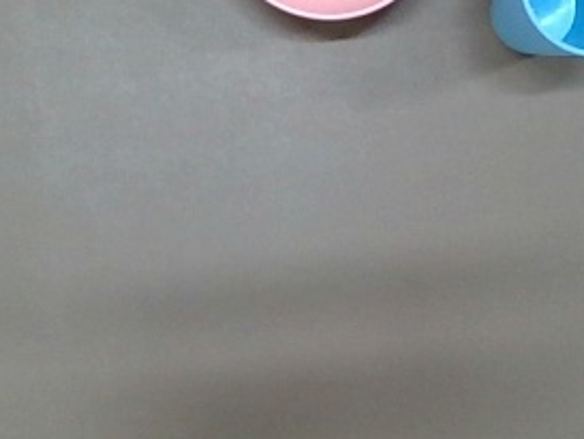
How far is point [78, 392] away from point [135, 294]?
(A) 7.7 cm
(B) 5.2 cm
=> A
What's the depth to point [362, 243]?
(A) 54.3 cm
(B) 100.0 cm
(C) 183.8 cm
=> A
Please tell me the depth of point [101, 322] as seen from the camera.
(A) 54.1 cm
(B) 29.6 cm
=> A
